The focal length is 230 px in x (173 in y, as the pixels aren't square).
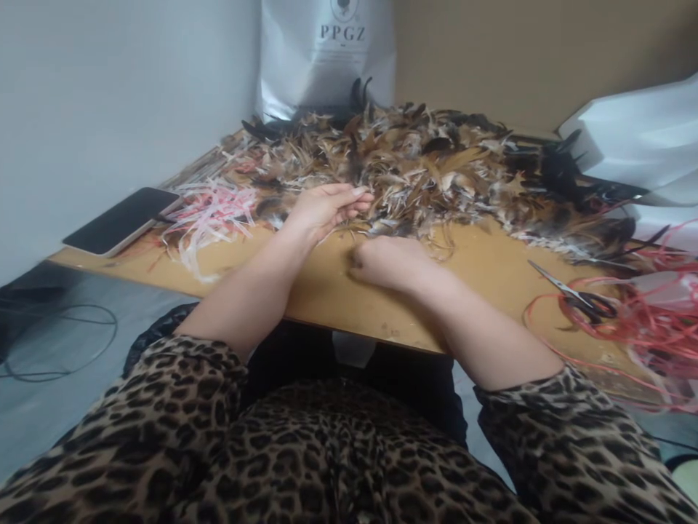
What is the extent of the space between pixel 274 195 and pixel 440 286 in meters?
0.318

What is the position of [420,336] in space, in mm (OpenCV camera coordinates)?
(89, 125, 295)

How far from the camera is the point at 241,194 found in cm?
38.3

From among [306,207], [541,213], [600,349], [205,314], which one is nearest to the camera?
[205,314]

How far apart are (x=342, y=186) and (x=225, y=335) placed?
0.878ft

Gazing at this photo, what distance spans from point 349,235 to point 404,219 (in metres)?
0.104

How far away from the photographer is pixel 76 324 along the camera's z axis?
815 mm

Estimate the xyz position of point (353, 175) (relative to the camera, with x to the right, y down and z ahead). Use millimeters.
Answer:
(5, -146, 291)

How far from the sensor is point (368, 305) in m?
0.314

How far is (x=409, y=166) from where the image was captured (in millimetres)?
358

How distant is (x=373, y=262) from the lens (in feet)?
0.831

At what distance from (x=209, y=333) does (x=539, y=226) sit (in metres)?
0.516

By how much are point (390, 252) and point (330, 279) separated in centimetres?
11.3

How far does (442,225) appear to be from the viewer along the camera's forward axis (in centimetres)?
41.3

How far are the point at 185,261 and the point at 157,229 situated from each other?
0.084 meters

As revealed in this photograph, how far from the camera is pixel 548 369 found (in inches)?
8.34

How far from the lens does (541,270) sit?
1.249ft

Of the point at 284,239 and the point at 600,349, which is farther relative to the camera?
the point at 600,349

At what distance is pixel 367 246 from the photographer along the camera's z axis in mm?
268

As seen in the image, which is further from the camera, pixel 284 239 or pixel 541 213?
pixel 541 213

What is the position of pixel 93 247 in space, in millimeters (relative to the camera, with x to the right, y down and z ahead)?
(-374, -28, 317)

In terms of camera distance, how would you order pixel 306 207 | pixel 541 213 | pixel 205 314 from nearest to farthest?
pixel 205 314 < pixel 306 207 < pixel 541 213

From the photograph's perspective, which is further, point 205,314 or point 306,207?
point 306,207
